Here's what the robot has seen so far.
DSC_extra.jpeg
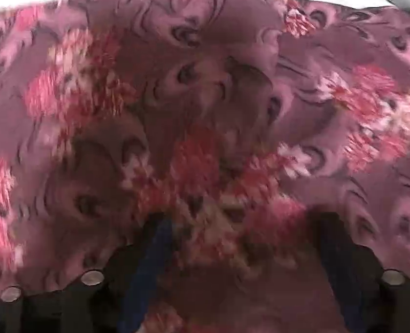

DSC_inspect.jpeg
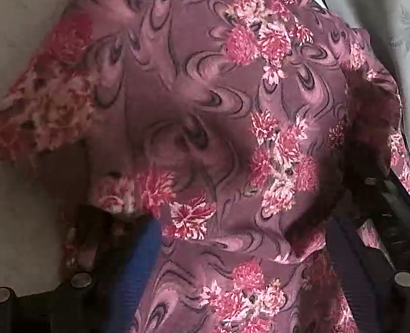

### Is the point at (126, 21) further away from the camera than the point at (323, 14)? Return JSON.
{"estimate": false}

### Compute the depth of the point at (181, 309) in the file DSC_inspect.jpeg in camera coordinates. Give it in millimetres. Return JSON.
{"estimate_mm": 133}

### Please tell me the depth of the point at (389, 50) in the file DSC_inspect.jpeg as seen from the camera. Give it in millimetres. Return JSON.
{"estimate_mm": 279}

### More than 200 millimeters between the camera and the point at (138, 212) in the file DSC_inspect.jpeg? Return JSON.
{"estimate": false}

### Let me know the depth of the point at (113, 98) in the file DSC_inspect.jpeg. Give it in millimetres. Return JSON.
{"estimate_mm": 109}

